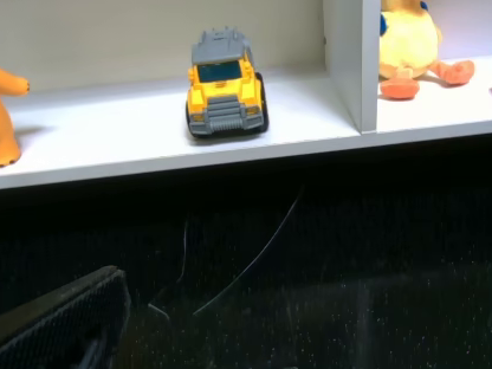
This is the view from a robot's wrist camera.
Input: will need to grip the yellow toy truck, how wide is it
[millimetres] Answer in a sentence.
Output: The real-world width of the yellow toy truck is close to 53 mm.
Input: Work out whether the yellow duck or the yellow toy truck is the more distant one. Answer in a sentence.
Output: Of the yellow duck and the yellow toy truck, the one sitting further away is the yellow duck.
